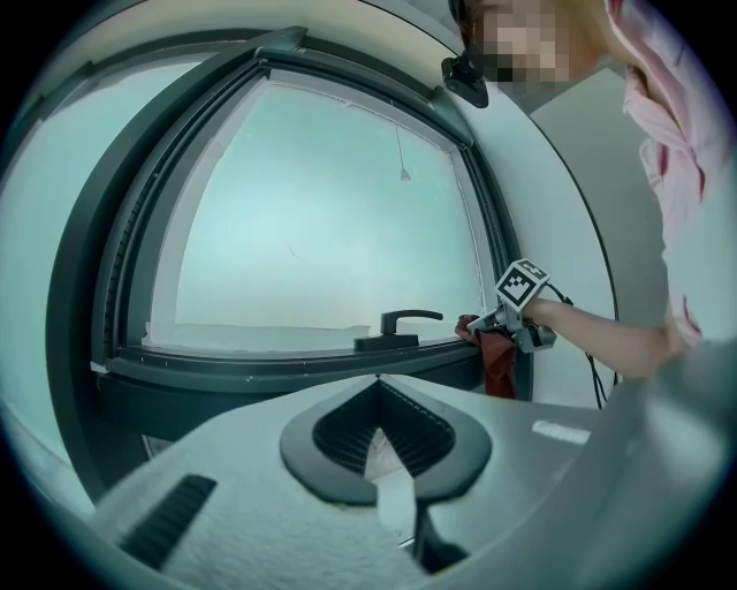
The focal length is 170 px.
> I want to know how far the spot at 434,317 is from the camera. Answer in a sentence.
Seen from the camera, the spot at 434,317 lies at a depth of 31.7 cm.
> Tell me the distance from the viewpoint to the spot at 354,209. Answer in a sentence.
Looking through the camera, the spot at 354,209 is about 33.5 cm away.
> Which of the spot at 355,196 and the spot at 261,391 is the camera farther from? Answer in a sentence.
Seen from the camera, of the spot at 355,196 and the spot at 261,391 the further one is the spot at 355,196.
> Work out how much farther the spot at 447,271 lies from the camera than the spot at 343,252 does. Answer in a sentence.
The offset in depth of the spot at 447,271 relative to the spot at 343,252 is 12.7 cm.
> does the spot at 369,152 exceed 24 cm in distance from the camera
yes
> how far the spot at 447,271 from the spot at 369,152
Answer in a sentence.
Measured point to point, the spot at 447,271 and the spot at 369,152 are 37.6 cm apart.
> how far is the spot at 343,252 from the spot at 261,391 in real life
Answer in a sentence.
The actual distance between the spot at 261,391 and the spot at 343,252 is close to 24.3 cm.
